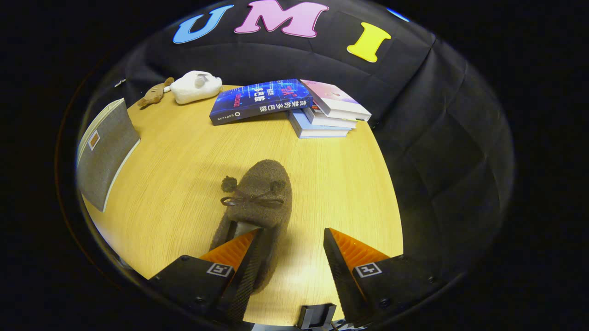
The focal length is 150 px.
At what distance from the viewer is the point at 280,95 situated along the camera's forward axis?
1.103 ft

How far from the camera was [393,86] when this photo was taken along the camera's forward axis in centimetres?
53.9

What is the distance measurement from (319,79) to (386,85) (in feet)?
1.156

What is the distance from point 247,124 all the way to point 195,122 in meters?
0.156

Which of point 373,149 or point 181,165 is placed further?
point 373,149

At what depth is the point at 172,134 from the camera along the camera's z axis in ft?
0.939

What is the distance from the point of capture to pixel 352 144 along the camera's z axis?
0.404 metres

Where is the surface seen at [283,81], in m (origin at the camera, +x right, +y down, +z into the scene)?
(-0.047, -0.330, 0.401)

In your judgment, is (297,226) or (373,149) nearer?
(297,226)

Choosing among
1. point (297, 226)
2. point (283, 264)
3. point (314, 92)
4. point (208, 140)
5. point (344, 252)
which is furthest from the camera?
point (314, 92)

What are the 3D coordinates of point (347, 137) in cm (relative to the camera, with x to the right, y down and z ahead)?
(14.6, -11.5, 42.1)

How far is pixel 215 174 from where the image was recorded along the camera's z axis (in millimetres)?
255

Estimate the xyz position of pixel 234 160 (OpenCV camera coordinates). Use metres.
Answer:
(-0.128, -0.026, 0.285)

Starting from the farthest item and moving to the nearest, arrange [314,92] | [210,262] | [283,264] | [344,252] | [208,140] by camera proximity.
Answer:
[314,92] > [208,140] > [283,264] > [344,252] > [210,262]

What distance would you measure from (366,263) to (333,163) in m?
0.282

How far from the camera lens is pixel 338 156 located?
0.358m

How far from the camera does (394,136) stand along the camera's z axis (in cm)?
67.0

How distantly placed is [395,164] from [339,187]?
0.558 metres

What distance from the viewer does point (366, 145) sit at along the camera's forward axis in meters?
0.419

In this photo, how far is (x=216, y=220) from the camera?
204 millimetres

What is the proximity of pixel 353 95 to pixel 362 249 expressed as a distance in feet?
2.543

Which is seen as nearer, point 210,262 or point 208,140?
point 210,262

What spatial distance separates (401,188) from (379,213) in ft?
1.532
